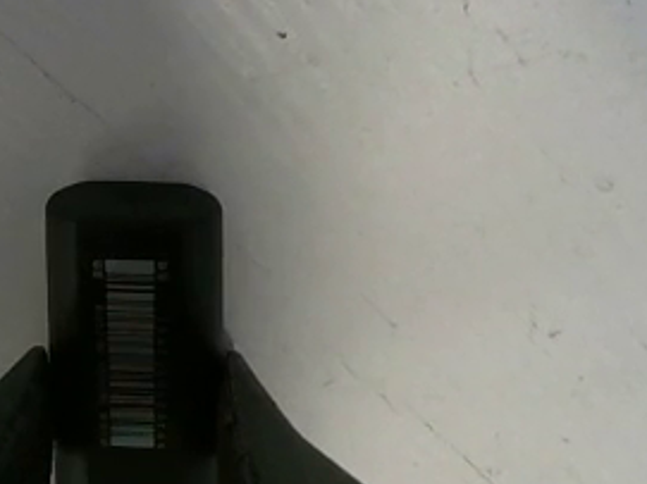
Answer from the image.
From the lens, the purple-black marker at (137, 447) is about 13 cm away.
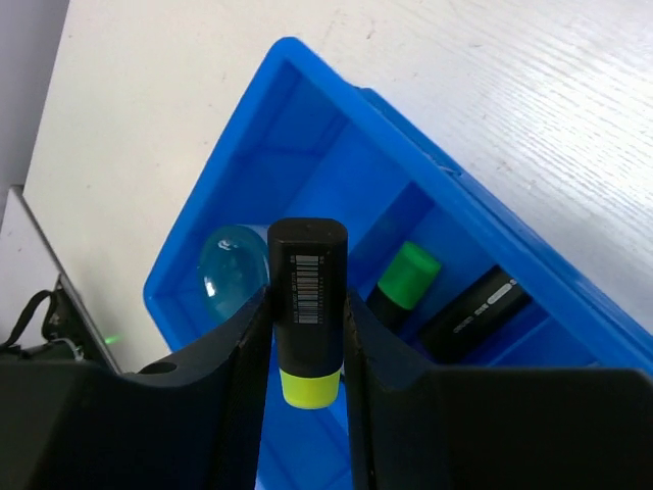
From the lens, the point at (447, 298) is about 24 cm away.
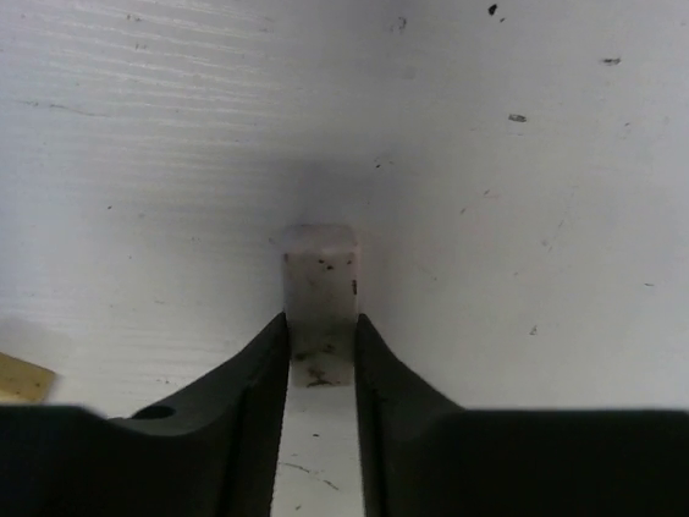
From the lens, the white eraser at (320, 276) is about 12 cm away.
